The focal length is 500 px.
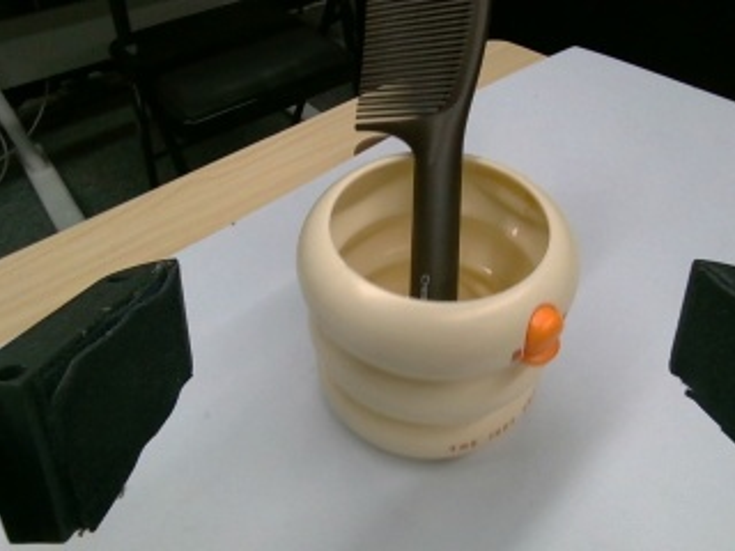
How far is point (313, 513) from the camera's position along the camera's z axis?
0.205 m

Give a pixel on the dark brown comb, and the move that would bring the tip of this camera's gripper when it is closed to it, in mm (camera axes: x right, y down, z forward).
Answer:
(430, 127), offset (7, -55, 67)

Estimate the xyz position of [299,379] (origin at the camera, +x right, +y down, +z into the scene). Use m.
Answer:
(-0.033, 0.051, 0.248)

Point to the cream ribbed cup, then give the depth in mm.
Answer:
(437, 334), 151 mm

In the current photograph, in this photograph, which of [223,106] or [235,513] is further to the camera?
[223,106]

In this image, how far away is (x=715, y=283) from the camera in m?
0.078

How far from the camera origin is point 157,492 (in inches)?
8.41

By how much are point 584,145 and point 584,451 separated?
0.247m

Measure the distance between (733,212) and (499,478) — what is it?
0.251 meters

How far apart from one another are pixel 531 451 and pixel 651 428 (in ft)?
0.191

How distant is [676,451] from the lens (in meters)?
0.213

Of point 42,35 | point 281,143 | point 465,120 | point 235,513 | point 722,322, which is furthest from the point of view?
point 42,35

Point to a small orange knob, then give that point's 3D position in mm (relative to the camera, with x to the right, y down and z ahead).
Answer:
(538, 334), at (53, 18, 152)

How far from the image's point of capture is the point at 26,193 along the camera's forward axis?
1.435 metres

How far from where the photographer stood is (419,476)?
21.3 centimetres

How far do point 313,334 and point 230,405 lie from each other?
7.3 cm

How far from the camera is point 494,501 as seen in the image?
8.03 inches

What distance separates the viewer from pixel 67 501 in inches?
2.55

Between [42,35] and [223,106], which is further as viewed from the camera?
[42,35]

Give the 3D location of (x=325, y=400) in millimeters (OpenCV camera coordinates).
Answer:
(-20, 60, 239)
